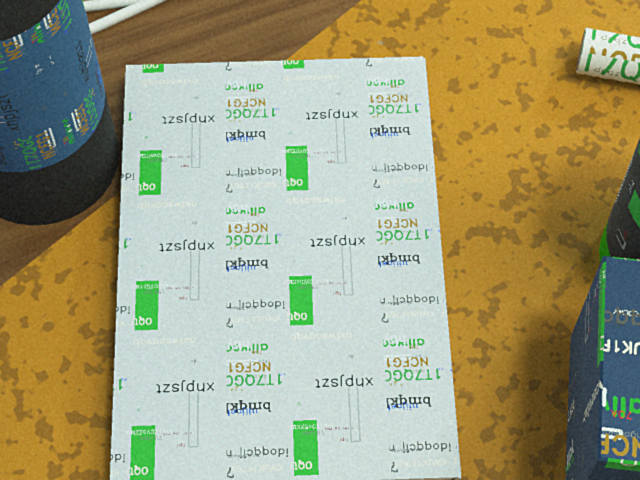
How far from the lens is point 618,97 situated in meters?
0.546

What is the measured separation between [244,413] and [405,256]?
0.084 m

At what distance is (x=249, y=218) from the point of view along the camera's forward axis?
506mm

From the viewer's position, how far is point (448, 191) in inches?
20.69

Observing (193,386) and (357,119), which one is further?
(357,119)

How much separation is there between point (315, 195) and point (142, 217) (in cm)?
6.5

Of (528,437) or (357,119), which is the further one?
(357,119)

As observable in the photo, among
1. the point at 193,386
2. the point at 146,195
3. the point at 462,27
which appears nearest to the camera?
the point at 193,386

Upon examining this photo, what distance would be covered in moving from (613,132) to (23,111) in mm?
231

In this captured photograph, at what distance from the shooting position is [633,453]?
1.335 feet

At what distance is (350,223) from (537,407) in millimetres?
96

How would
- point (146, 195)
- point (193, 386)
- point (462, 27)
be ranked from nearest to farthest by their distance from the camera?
point (193, 386)
point (146, 195)
point (462, 27)

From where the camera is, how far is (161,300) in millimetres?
491

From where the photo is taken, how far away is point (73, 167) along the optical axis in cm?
49.5

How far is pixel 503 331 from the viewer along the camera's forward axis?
498 mm

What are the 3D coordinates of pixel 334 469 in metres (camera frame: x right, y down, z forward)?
(0.005, 0.078, 0.461)

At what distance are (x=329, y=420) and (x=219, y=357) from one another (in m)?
0.045

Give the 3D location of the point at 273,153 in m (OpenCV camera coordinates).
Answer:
(-0.018, -0.033, 0.519)

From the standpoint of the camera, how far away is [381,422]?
469 millimetres

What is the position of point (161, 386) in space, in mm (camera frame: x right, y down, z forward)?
(-55, 51, 475)

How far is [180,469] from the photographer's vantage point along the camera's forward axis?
0.461 metres

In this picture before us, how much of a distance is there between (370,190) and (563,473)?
0.126 m
